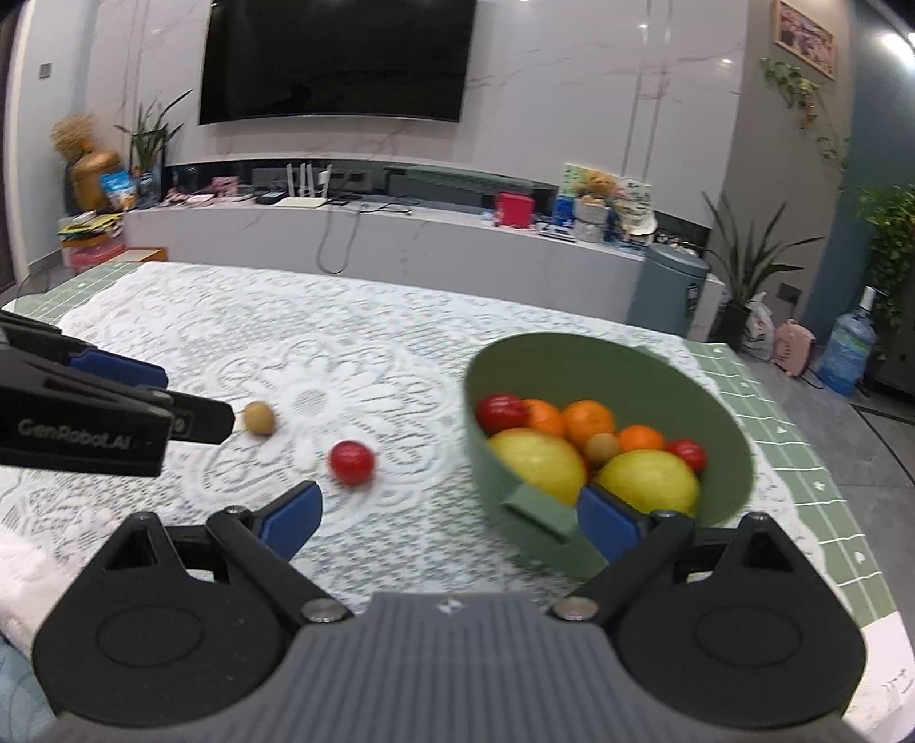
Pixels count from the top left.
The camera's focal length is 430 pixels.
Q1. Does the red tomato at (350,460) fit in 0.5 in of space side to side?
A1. no

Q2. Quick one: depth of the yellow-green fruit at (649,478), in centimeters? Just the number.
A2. 23.2

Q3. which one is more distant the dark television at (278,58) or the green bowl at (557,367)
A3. dark television

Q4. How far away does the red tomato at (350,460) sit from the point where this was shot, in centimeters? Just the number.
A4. 26.5

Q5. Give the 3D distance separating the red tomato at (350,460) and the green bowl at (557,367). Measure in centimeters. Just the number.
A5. 16.9

